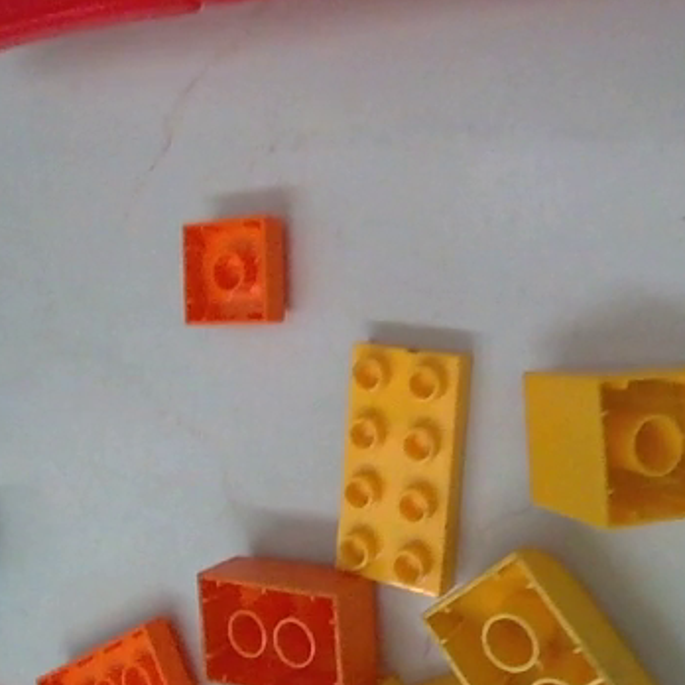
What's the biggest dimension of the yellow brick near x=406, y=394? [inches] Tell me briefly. Maybe 2.4 inches.
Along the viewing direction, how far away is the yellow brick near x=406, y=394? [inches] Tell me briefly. Around 8.0 inches.
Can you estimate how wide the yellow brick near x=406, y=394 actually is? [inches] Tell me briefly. Just about 1.3 inches.
